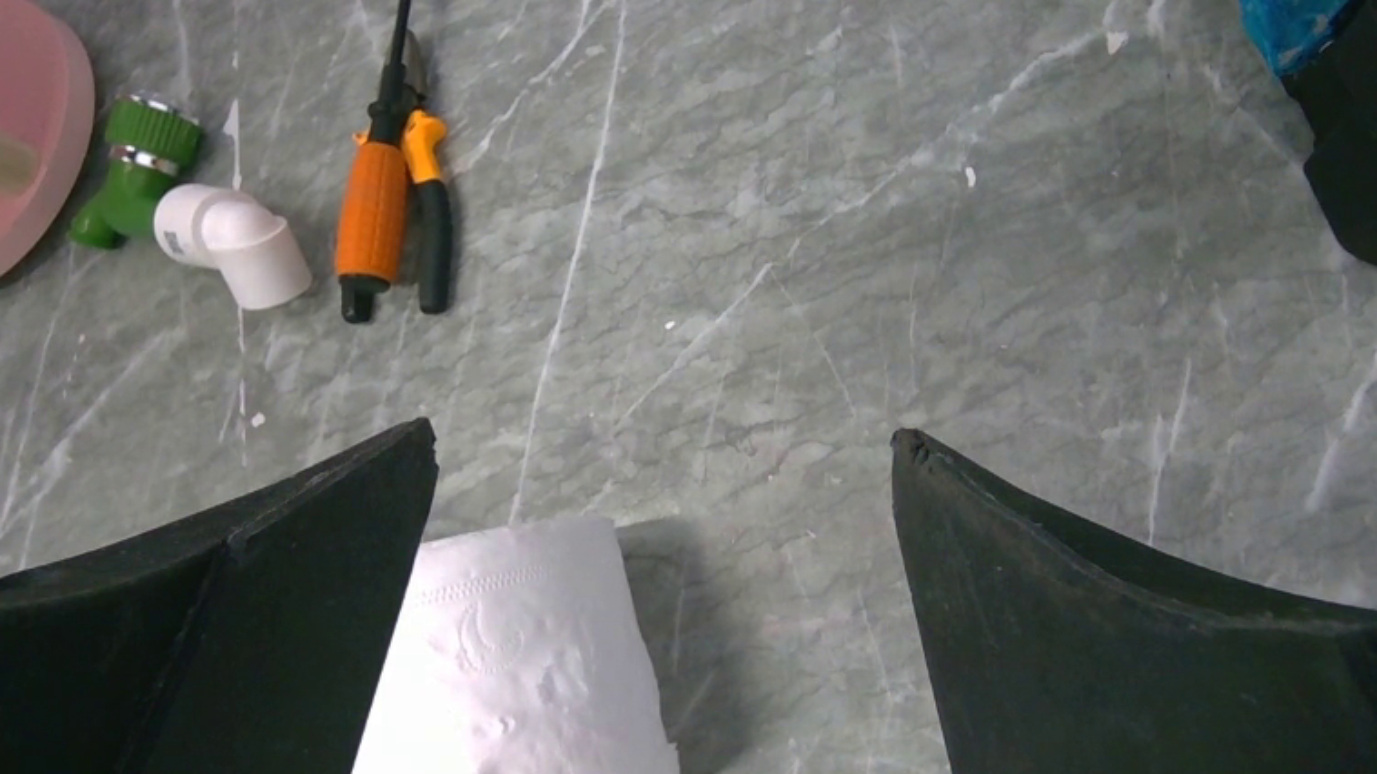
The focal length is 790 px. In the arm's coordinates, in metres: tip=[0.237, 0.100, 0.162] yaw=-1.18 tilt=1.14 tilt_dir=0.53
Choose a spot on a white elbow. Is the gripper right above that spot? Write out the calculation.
White elbow: pixel (220, 231)
Going straight down, the gripper lands at: (797, 492)
Gap right in the picture ≈ -0.236 m
Gap up in the picture ≈ 0.112 m
Picture right, in the arm's axes = (cos(yaw), sin(yaw)) = (cos(-1.18), sin(-1.18)) = (0.381, -0.925)
Picture up, in the arm's axes = (-sin(yaw), cos(yaw)) = (0.925, 0.381)
Move = gap right × picture right + gap up × picture up = -0.236 × (0.381, -0.925) + 0.112 × (0.925, 0.381) = (0.014, 0.261) m
Goal = tip + move = (0.237, 0.100) + (0.014, 0.261) = (0.251, 0.361) m
Distance to move = √(0.014² + 0.261²) = 0.261 m
Lined up (within 0.02 m)? 0.261 ≥ 0.02, so no
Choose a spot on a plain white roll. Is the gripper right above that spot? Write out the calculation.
Plain white roll: pixel (520, 698)
Going straight down, the gripper lands at: (797, 492)
Gap right in the picture ≈ -0.059 m
Gap up in the picture ≈ -0.058 m
Picture right, in the arm's axes = (cos(yaw), sin(yaw)) = (cos(-1.18), sin(-1.18)) = (0.381, -0.925)
Picture up, in the arm's axes = (-sin(yaw), cos(yaw)) = (0.925, 0.381)
Move = gap right × picture right + gap up × picture up = -0.059 × (0.381, -0.925) + (-0.058) × (0.925, 0.381) = (-0.076, 0.032) m
Goal = tip + move = (0.237, 0.100) + (-0.076, 0.032) = (0.161, 0.132) m
Distance to move = √((-0.076)² + 0.032²) = 0.082 m
Lined up (within 0.02 m)? 0.082 ≥ 0.02, so no
